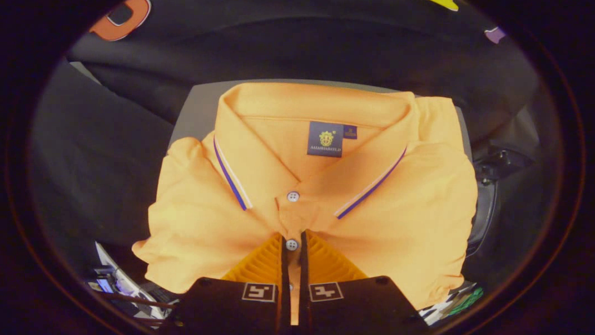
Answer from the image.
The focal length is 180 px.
Checking: how far is the folded orange polo shirt @ x=381, y=206 from my camera right now?
Answer:
12.4 centimetres.
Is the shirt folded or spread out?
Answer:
The shirt is folded.
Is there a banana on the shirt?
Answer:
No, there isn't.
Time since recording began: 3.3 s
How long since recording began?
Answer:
It has been 3.3 s since recording began.
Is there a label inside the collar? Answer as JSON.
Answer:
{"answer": "yes"}
